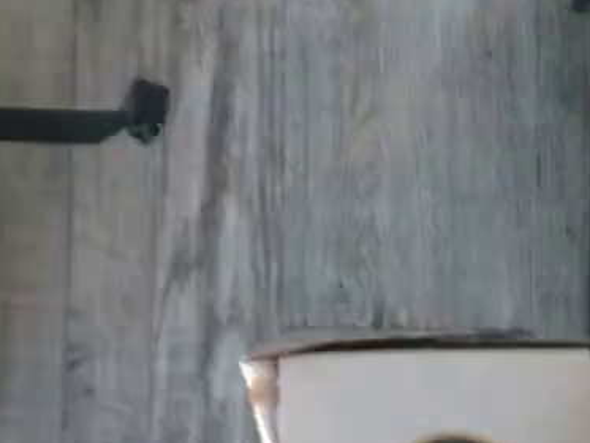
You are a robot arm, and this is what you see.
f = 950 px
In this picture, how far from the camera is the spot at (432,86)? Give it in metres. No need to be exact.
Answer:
around 0.52 m
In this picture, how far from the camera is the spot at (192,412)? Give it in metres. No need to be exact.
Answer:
around 0.51 m
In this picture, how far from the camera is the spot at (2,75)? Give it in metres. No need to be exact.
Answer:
around 0.53 m
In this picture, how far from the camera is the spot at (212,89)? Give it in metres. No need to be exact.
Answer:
around 0.53 m
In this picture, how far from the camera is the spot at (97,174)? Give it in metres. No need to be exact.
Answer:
around 0.52 m
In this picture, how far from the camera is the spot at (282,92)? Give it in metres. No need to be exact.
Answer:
around 0.52 m
